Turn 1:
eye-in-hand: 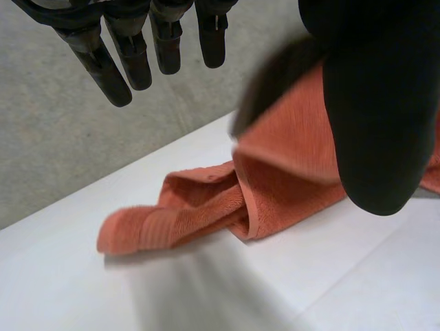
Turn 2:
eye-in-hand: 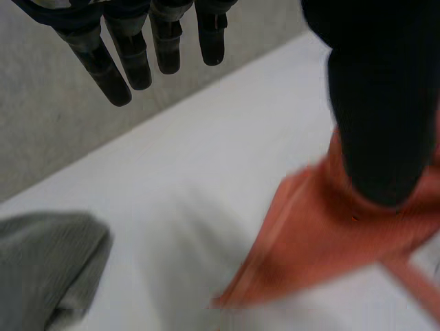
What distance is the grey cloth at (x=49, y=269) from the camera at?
25.0 cm
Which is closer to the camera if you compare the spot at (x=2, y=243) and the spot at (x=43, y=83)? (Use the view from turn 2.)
the spot at (x=2, y=243)
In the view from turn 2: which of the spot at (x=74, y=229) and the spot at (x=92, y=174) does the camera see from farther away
the spot at (x=92, y=174)
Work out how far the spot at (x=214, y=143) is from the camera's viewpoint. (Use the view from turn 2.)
43.3 cm
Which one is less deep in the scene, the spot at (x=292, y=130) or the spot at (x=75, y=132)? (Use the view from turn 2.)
the spot at (x=292, y=130)
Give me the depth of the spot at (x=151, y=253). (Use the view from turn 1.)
31.4 cm
